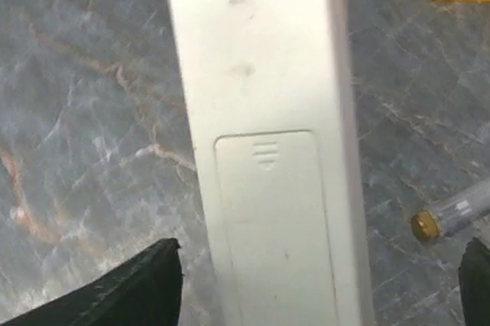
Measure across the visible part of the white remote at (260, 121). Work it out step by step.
Real span ≈ 3.7 cm
Edge pixels: (190, 128), (354, 112)
Span in pixels = sqrt((354 - 190)^2 + (128 - 112)^2) = 165 px
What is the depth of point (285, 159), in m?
0.124
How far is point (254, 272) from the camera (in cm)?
13.2
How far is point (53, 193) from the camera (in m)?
0.258
